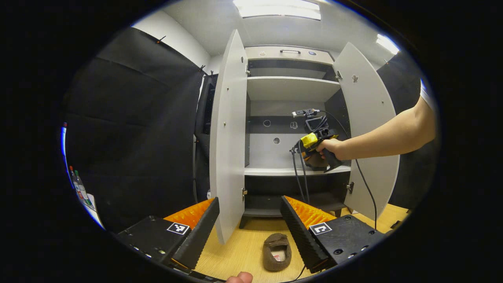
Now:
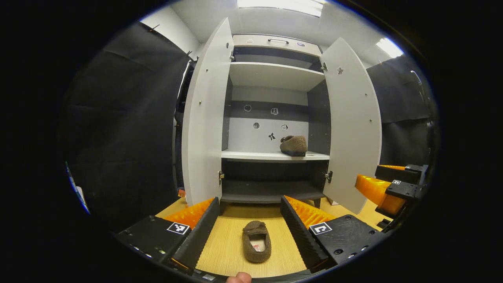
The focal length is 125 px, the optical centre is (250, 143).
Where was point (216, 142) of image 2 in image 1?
[240, 161]
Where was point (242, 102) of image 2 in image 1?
[261, 118]
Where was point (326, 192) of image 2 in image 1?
[347, 203]
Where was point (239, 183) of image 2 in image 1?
[261, 198]
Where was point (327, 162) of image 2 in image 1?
[349, 173]
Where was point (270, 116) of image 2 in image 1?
[290, 130]
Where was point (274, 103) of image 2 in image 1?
[293, 117]
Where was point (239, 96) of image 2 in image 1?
[257, 112]
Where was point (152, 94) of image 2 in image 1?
[170, 110]
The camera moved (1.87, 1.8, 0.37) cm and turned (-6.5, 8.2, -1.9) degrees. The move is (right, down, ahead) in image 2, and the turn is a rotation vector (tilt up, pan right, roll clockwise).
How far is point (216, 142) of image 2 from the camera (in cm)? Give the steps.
Same point in image 1: (240, 161)
Lens distortion: small
Corrected for the turn = (240, 161) rotated by (6.5, -8.2, 1.9) degrees = (221, 146)
Parallax in x = 221 − 216 = 5 px, too small to triangulate
Depth by eye ≈ 41.5 cm
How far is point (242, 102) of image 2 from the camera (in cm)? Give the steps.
Same point in image 1: (261, 118)
Lens distortion: too large to triangulate
Depth by eye ≈ 70.7 cm
